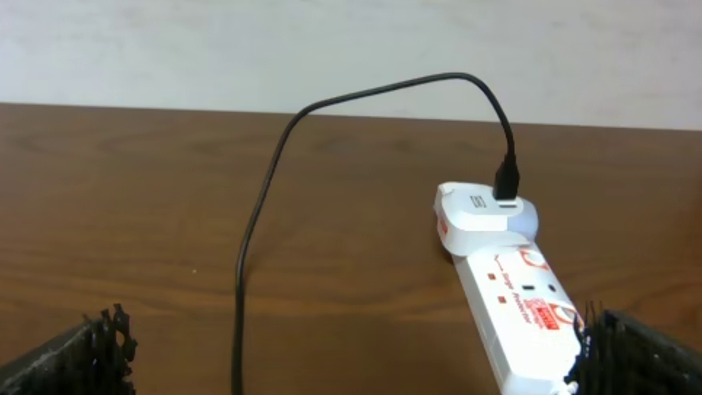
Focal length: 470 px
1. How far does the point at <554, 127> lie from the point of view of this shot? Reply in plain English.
Its depth is about 62.8 cm.
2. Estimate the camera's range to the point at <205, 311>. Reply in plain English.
Depth: 32.1 cm.
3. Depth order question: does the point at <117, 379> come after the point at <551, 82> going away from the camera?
no
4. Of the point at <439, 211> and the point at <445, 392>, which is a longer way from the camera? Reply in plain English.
The point at <439, 211>, by depth.
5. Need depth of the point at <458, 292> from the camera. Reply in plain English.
Roughly 35.0 cm from the viewpoint.
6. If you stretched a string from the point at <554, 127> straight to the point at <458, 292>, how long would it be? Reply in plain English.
Roughly 37.5 cm in a straight line.
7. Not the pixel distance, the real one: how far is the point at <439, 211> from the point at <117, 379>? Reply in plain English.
Just about 29.4 cm.
